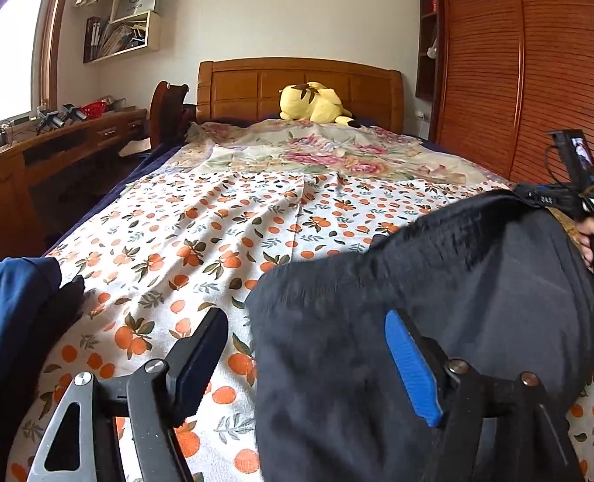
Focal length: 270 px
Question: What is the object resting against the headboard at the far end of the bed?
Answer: It is a plush toy.

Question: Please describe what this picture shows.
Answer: The picture shows a bedroom in which gripper jaws are positioned near a dark piece of fabric over a bed with patterned bedding, with a wooden desk to the left and a slatted wooden wardrobe to the right.

Question: what's the real distance the point at (x=179, y=62) to the floral blanket near (x=325, y=152)
Answer: 123 cm or so.

Question: Tell me how far into the scene the orange-print sheet near (x=234, y=231) sits, measured from the camera.
Answer: About 41 cm from the camera.

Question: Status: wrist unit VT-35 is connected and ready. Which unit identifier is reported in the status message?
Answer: The reported unit identifier is VT-35.

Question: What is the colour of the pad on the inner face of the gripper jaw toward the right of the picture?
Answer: Bright blue

Question: closest to cam between the point at (x=179, y=62) and the floral blanket near (x=325, y=152)?
Answer: The closer one is the floral blanket near (x=325, y=152).

